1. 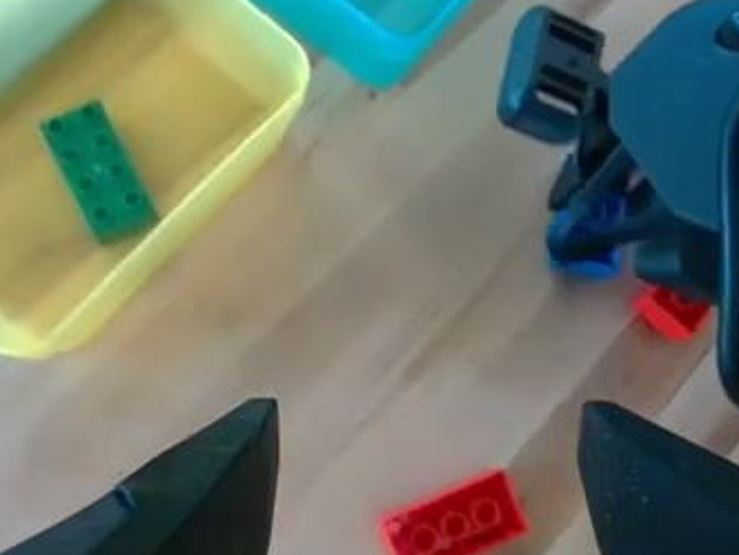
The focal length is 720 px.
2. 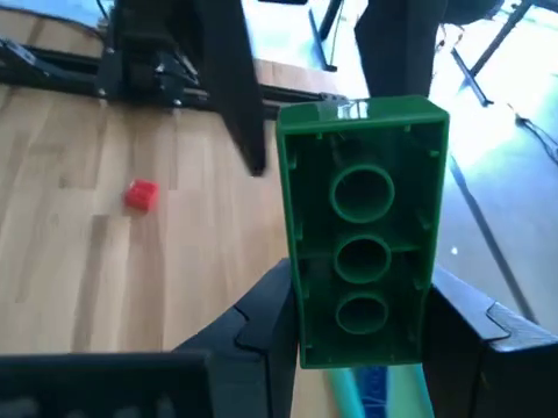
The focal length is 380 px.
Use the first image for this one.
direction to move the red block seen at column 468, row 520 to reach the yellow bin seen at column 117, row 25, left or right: left
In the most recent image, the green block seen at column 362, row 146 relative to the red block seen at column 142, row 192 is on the right.
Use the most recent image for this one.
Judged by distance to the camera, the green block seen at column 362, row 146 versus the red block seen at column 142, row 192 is closer.
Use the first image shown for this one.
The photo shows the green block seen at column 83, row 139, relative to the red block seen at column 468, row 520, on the left.
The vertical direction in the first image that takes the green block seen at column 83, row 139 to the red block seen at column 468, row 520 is down.
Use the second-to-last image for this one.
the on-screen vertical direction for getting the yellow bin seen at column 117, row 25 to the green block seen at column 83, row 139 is down
